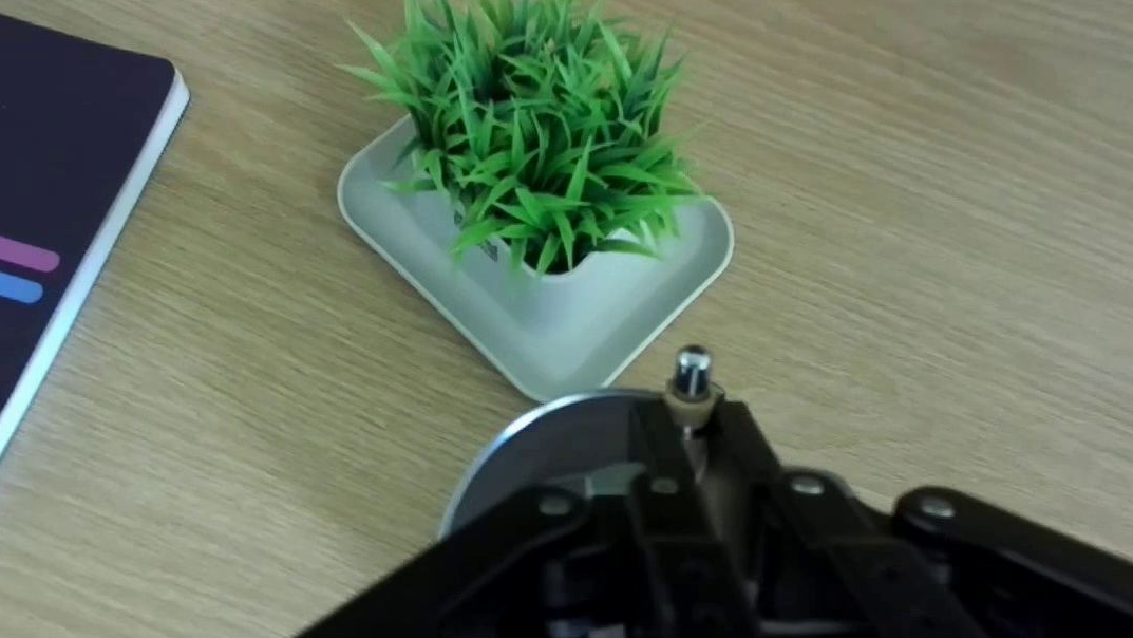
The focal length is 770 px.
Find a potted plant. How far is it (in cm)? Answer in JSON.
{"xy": [539, 164], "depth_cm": 23.1}
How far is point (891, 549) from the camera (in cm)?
10.3
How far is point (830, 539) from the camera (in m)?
0.11
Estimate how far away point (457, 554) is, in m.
0.11
